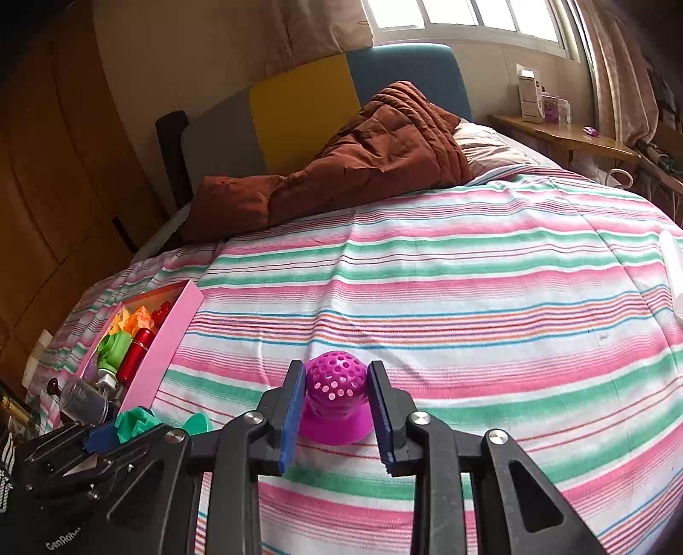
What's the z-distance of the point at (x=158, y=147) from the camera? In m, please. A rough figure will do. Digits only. 1.04
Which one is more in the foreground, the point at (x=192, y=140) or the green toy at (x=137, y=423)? green toy at (x=137, y=423)
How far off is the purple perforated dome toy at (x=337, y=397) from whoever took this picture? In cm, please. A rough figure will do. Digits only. 11
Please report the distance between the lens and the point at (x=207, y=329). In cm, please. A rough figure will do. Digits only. 25
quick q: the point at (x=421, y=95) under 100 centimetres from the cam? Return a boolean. True
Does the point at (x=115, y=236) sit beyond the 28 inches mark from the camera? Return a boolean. True
